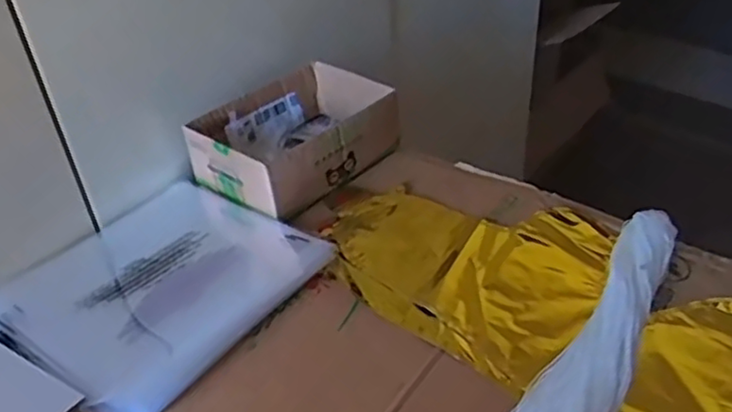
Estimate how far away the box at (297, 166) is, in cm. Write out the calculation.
Opposite edges: (198, 183), (394, 89)
Physical size ≈ 22.3 cm
Size in pixels = √((394 − 198)² + (183 − 89)²) = 217 px
Focal length ≈ 680 px
Depth = focal length × physical size ÷ size in pixels = 680 × 22.3 ÷ 217 = 69.9 cm
